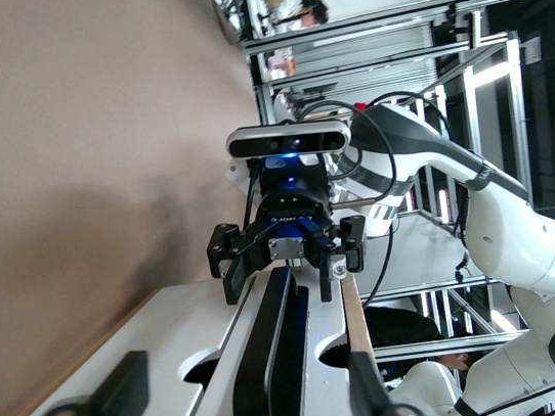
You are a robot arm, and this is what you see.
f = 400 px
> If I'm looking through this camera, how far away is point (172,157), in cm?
54.2
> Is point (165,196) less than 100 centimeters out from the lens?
Yes
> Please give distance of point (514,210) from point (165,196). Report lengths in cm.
46.2
